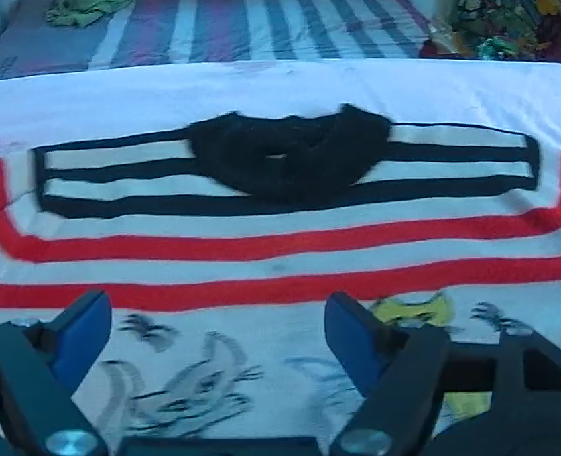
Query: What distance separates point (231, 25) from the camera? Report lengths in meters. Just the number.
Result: 1.242
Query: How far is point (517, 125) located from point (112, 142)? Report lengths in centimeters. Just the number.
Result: 34.6
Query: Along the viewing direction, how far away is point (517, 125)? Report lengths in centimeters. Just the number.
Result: 40.2
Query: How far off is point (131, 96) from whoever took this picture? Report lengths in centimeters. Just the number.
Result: 42.9
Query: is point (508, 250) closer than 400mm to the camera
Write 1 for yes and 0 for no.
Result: 1
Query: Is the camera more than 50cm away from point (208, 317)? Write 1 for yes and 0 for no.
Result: 0
